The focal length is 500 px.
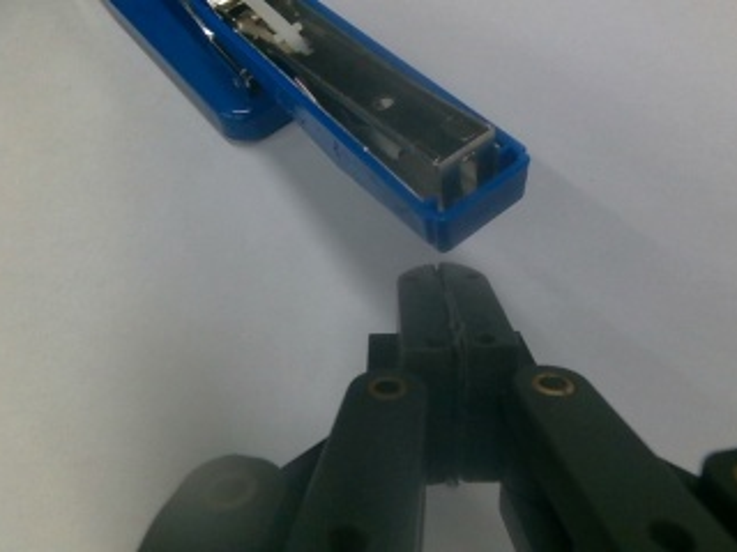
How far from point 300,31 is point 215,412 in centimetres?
9.9

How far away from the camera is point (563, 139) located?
15.3 cm

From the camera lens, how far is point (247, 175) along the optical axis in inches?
6.17

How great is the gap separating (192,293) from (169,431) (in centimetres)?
3.7

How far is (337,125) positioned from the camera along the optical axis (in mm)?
108

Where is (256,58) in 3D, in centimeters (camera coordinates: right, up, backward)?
(-2.8, 5.5, -12.8)

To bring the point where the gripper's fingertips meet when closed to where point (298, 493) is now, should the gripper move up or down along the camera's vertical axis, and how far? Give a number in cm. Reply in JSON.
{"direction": "down", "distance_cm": 1.9}

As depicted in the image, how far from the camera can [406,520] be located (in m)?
0.05

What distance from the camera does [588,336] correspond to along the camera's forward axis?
0.13 metres

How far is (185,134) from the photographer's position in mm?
165

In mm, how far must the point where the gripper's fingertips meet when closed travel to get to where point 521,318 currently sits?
33

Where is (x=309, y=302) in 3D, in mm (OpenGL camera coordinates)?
(-16, -7, -139)

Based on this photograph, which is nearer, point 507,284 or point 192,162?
point 507,284

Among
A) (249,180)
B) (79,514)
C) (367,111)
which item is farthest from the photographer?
(249,180)

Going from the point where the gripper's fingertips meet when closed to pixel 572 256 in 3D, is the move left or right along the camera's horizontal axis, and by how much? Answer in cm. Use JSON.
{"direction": "right", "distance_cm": 4.3}

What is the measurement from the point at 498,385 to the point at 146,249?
0.11 meters

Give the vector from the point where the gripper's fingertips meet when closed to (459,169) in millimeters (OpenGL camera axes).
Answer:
(2, 26, 23)

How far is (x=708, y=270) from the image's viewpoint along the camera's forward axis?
0.13 meters

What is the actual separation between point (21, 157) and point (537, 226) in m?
0.17

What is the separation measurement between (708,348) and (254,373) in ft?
0.39

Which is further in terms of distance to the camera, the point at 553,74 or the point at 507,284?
the point at 553,74

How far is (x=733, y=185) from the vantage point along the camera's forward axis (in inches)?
5.59

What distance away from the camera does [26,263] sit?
5.95 inches

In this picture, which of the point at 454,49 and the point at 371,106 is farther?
the point at 454,49

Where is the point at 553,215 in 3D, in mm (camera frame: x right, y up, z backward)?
(54, 18, -143)

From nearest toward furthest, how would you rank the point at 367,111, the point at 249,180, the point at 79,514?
the point at 367,111, the point at 79,514, the point at 249,180

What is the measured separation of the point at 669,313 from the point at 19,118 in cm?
21.3
